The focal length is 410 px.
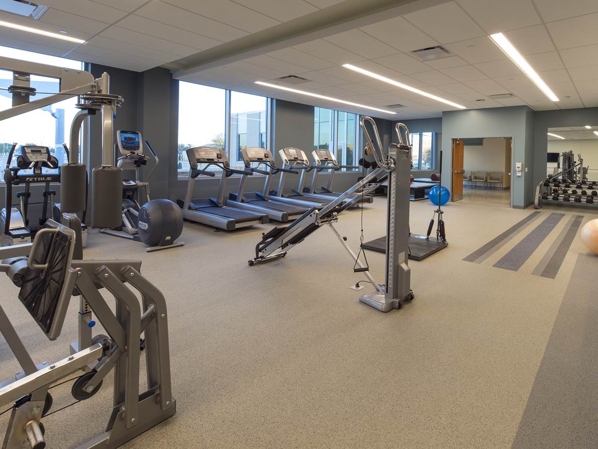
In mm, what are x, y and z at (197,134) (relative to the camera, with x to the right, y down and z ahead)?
(-2120, -1908, 8906)

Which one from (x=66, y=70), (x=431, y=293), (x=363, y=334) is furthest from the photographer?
(x=431, y=293)

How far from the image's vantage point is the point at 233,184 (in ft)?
31.1

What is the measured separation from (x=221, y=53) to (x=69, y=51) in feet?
7.12

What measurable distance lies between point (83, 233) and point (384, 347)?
4.64 metres

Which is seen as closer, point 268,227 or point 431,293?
point 431,293

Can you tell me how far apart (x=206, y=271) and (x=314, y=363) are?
233 cm

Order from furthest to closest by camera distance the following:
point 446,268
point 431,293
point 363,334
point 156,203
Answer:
point 156,203 → point 446,268 → point 431,293 → point 363,334

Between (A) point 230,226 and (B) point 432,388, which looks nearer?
(B) point 432,388

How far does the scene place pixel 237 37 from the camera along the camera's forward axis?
536 centimetres

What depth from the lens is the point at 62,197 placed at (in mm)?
2180

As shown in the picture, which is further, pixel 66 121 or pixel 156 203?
pixel 66 121

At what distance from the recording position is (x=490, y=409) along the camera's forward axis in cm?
195

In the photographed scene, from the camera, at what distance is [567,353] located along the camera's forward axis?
2466 mm

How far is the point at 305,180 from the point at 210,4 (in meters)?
7.07

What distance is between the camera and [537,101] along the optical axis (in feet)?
29.7

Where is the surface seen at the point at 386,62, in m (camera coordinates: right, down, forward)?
(1.37, -2.50, 6.21)

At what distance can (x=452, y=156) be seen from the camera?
36.6ft

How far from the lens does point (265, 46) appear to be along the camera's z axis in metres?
6.03

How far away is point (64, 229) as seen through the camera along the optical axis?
1914 millimetres

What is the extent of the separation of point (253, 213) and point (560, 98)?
24.0 ft

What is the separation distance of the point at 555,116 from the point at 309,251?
9.11 m

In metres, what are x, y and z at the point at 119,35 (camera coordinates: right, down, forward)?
(-2.26, -2.41, 5.44)
